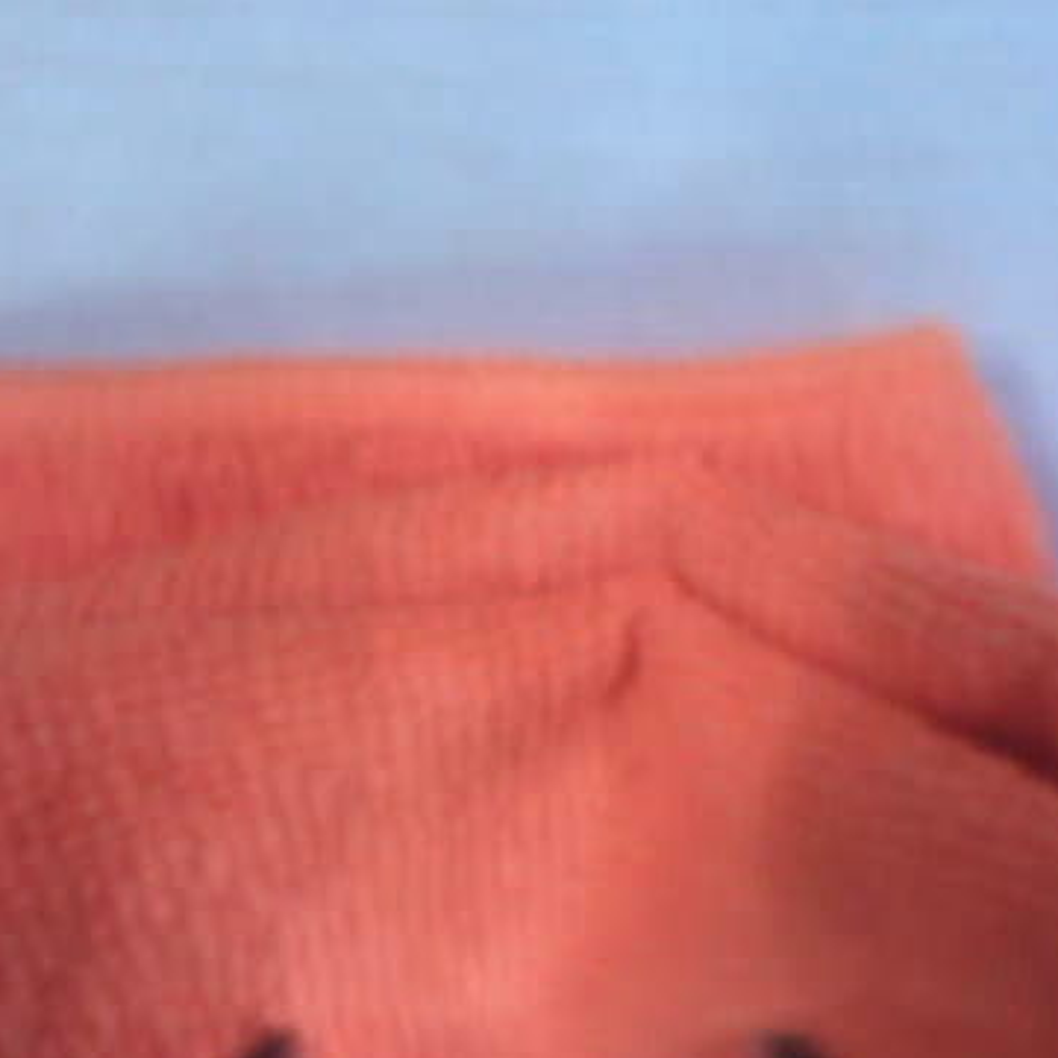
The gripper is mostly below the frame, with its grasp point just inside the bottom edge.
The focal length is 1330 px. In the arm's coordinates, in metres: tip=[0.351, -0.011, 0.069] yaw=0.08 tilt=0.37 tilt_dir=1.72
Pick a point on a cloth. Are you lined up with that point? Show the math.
Cloth: pixel (524, 733)
Going straight down, the gripper lands at: (570, 861)
Offset right in the image ≈ -0.005 m
Offset up in the image ≈ 0.014 m
Image right, in the arm's axes = (cos(yaw), sin(yaw)) = (cos(0.08), sin(0.08)) = (0.997, 0.080)
Image up, in the arm's axes = (-sin(yaw), cos(yaw)) = (-0.080, 0.997)
Move = offset right × image right + offset up × image up = -0.005 × (0.997, 0.080) + 0.014 × (-0.080, 0.997) = (-0.006, 0.014) m
Goal = tip + move = (0.351, -0.011) + (-0.006, 0.014) = (0.345, 0.003) m
Length of the move = √((-0.006)² + 0.014²) = 0.015 m
Lined up (within 0.02 m)? 0.015 < 0.02, so yes
